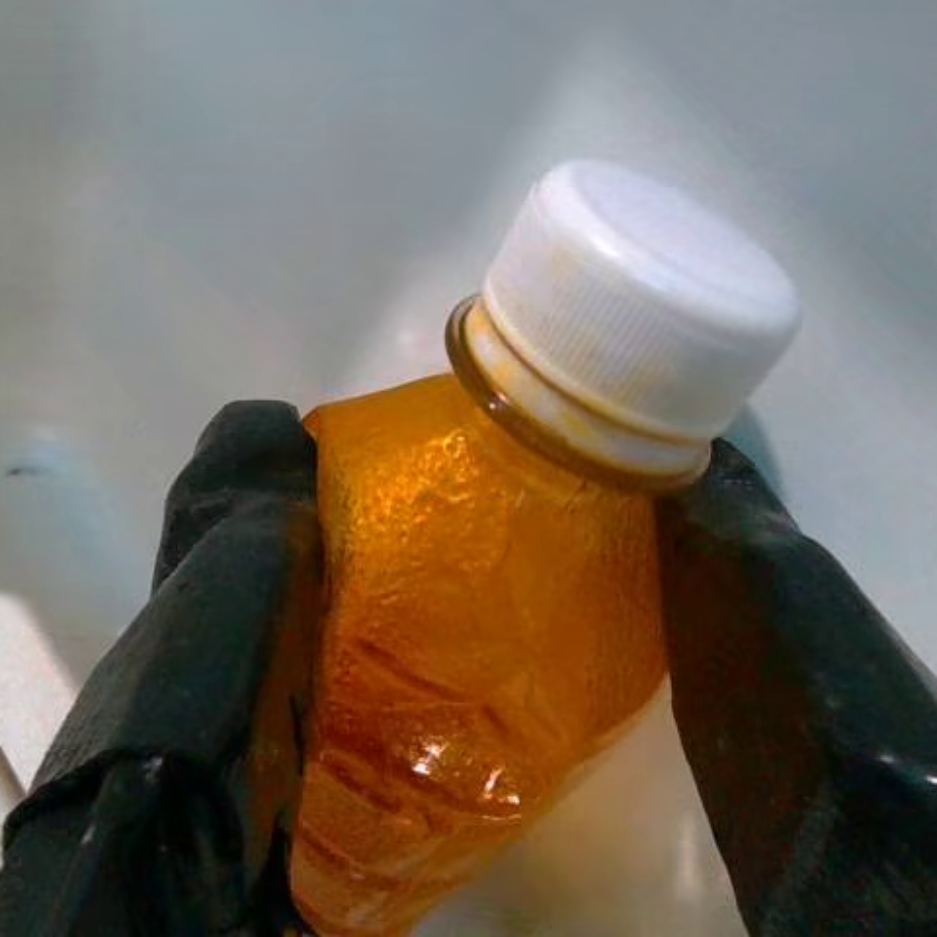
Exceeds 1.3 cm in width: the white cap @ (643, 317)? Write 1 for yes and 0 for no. 1
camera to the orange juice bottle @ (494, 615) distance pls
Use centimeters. 8.1 cm.
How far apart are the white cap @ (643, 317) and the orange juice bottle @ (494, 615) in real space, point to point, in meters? 0.033 m.
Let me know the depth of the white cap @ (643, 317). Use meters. 0.068 m.
